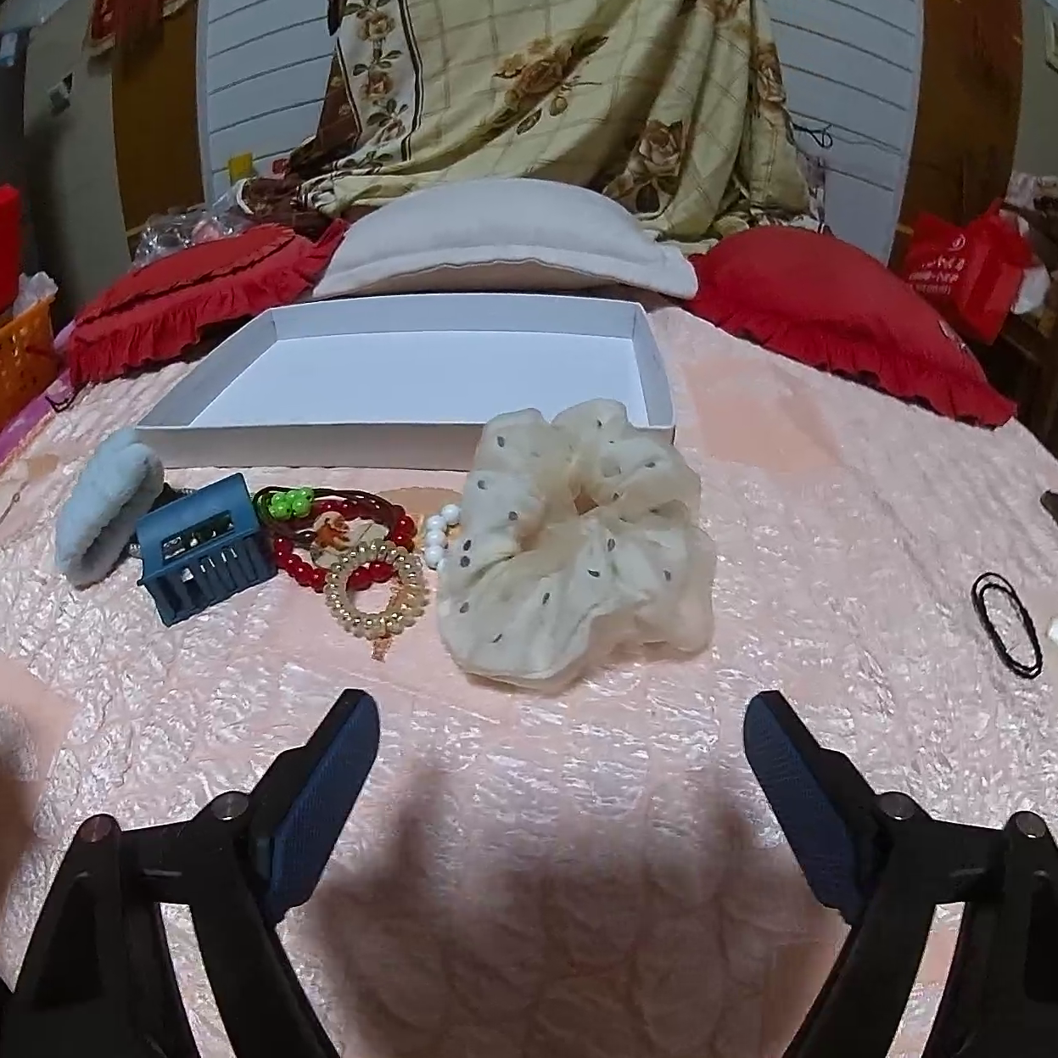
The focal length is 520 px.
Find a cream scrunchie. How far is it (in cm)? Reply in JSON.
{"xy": [579, 554], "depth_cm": 17.7}
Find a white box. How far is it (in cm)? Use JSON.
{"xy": [376, 382], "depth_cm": 34.0}
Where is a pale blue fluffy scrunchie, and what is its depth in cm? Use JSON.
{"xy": [121, 481], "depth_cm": 19.4}
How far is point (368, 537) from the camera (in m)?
0.224
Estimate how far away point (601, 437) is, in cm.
21.3
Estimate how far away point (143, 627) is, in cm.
18.6
